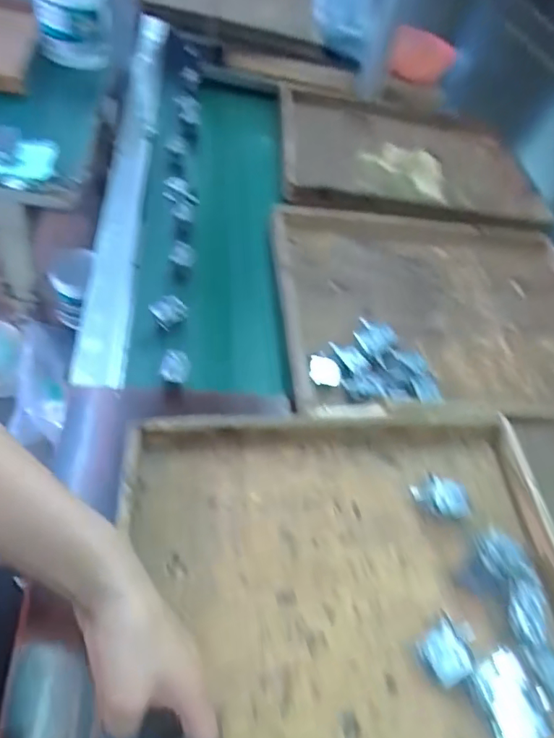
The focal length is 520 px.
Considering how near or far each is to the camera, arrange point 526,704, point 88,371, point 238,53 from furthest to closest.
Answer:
point 238,53, point 88,371, point 526,704

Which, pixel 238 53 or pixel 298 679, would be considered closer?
pixel 298 679

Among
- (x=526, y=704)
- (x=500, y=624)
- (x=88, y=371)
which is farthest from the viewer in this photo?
(x=88, y=371)

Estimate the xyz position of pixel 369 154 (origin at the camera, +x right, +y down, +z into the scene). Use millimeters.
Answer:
(163, -378, 913)

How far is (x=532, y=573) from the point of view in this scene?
459 millimetres

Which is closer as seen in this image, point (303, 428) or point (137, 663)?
point (137, 663)

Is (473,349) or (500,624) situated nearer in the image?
(500,624)

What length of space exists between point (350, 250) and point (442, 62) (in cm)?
49.1

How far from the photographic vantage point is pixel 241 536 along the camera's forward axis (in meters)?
0.48

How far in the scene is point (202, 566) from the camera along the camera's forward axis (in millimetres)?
468

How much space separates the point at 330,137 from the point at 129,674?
0.85 m

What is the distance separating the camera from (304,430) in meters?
0.54

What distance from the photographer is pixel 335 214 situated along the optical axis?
2.560 feet

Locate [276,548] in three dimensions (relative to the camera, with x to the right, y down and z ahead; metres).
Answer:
(0.000, 0.165, 0.477)

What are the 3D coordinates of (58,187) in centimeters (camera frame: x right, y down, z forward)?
(-31.8, -26.4, 75.4)

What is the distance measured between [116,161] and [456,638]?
902 millimetres

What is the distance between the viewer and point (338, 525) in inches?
19.66

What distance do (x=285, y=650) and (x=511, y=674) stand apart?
17.6 cm

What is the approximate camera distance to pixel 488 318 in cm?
73.5

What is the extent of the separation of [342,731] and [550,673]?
16.5 cm

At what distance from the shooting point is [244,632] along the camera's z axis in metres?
0.44

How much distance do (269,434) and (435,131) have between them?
0.78 meters

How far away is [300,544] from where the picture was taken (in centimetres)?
48.2
